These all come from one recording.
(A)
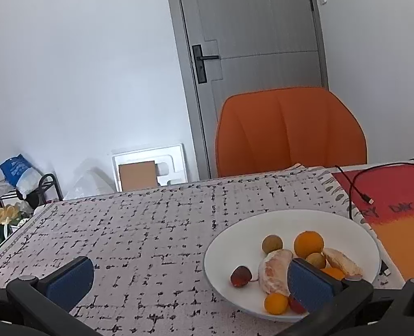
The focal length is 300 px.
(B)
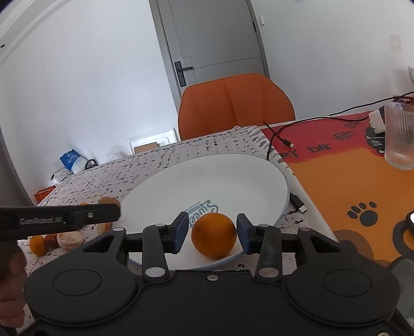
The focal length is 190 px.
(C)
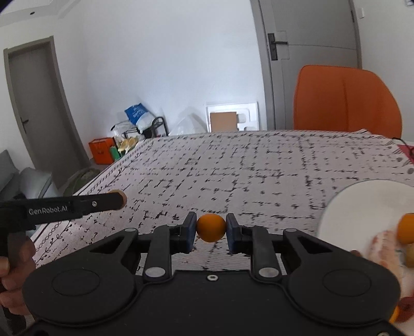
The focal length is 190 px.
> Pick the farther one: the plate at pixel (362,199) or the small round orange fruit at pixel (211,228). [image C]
My answer is the plate.
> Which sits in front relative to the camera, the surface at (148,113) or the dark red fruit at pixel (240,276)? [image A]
Closer: the dark red fruit at pixel (240,276)
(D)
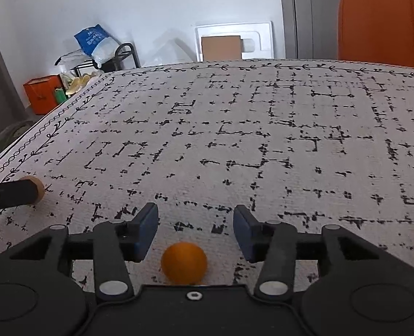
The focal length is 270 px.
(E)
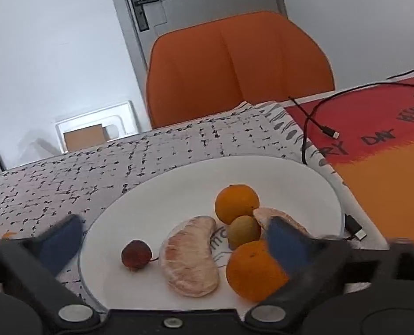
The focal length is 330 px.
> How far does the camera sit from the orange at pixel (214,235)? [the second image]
0.4ft or so.
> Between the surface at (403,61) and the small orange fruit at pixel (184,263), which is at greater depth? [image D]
the surface at (403,61)
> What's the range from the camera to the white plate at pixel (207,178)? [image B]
0.9ft.
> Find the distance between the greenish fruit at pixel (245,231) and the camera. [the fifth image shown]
About 0.8ft.
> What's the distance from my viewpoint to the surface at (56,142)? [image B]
Approximately 5.5ft.
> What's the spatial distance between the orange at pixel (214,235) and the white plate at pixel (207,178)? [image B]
The distance is about 0.5ft.
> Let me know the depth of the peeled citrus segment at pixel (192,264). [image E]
Around 0.8ft.
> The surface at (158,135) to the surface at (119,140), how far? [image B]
It's about 1.4ft.
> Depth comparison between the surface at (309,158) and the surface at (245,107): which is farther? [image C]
I'd go with the surface at (245,107).
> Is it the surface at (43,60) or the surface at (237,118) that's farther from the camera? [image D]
The surface at (43,60), it's more distant.
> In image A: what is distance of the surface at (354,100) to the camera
Its depth is about 4.7ft.
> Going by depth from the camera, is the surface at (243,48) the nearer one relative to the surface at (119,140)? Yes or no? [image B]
Yes.
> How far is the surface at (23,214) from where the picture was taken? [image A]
The camera is 5.6ft from the surface at (23,214).
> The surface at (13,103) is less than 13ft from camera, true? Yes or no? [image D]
Yes.
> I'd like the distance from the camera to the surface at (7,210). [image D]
0.7ft from the camera.
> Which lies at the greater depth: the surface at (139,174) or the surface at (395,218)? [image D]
I'd go with the surface at (139,174).
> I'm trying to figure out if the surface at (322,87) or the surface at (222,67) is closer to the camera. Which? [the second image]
The surface at (322,87) sits closer.
